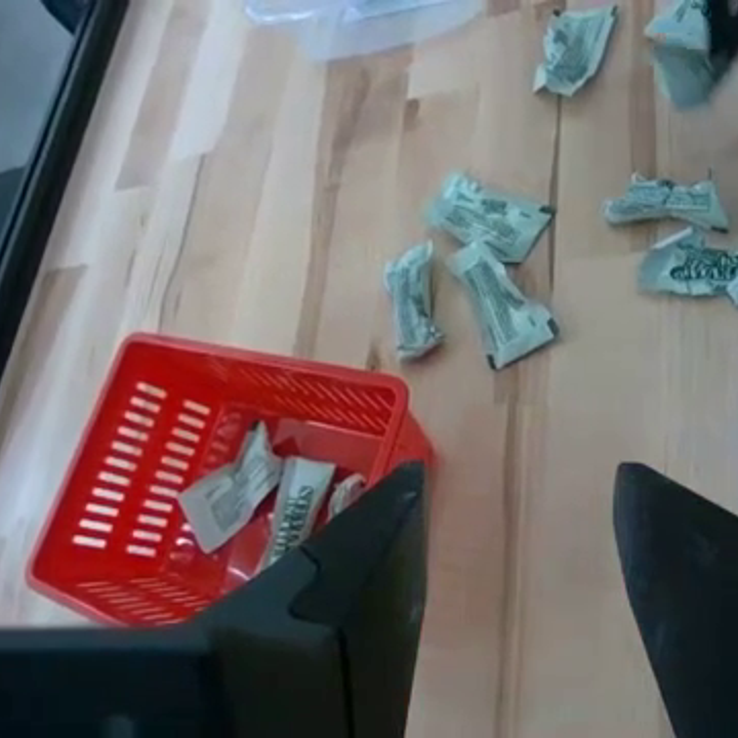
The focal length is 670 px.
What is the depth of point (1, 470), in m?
0.385
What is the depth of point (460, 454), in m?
0.273
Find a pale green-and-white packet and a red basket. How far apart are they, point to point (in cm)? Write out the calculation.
Pale green-and-white packet: at (577, 33), depth ≈ 31.9 cm
Red basket: at (121, 566), depth ≈ 29.4 cm
Gap in the image plane ≈ 32.5 cm
Depth gap = 31.9 - 29.4 = 2.5 cm
Distance = √(gap in the image plane² + depth gap²) = √(32.5² + 2.5²) = 32.6 cm
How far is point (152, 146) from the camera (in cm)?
43.8
